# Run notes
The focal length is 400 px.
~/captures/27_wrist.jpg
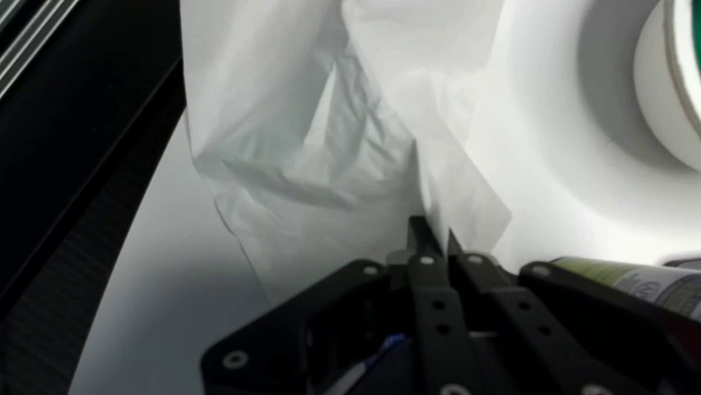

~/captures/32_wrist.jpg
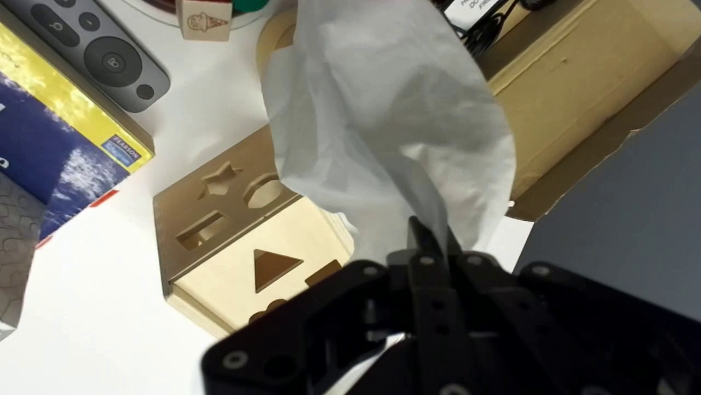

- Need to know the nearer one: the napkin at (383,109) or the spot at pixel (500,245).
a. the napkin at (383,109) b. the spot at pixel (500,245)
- a. the napkin at (383,109)
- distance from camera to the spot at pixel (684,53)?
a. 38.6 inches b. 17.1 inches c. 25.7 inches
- b. 17.1 inches
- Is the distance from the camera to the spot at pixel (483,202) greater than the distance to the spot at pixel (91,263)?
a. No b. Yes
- a. No
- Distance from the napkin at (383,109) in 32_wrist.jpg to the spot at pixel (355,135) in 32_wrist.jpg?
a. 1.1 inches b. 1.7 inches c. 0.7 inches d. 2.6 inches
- c. 0.7 inches
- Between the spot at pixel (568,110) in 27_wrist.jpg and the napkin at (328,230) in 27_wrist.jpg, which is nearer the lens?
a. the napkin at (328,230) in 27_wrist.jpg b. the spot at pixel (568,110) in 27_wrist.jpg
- a. the napkin at (328,230) in 27_wrist.jpg
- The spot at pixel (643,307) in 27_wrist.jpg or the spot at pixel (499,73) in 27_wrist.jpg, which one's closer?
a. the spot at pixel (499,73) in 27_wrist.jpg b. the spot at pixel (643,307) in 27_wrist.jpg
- b. the spot at pixel (643,307) in 27_wrist.jpg
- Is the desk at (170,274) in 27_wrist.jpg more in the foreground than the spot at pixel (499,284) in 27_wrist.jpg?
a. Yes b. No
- b. No
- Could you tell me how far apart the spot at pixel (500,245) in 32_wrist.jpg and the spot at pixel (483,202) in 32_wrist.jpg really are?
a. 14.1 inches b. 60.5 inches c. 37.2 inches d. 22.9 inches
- d. 22.9 inches
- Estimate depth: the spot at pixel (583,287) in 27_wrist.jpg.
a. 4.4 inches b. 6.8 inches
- a. 4.4 inches
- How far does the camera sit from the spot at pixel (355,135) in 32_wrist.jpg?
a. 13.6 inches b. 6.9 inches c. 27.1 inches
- b. 6.9 inches
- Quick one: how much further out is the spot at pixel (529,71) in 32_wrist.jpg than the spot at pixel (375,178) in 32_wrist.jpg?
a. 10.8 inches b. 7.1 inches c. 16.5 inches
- a. 10.8 inches
